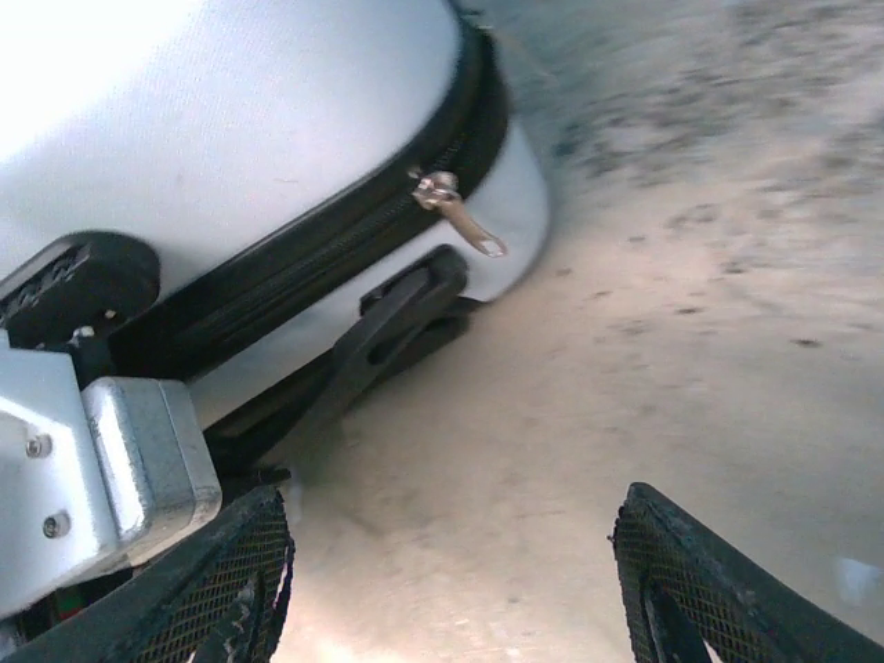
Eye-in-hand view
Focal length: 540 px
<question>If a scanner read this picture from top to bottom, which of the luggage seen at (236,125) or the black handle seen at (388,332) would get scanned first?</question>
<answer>the luggage</answer>
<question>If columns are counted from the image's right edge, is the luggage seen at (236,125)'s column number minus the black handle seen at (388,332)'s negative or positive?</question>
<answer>positive</answer>
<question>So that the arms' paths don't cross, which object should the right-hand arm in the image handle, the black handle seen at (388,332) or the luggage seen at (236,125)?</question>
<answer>the black handle</answer>
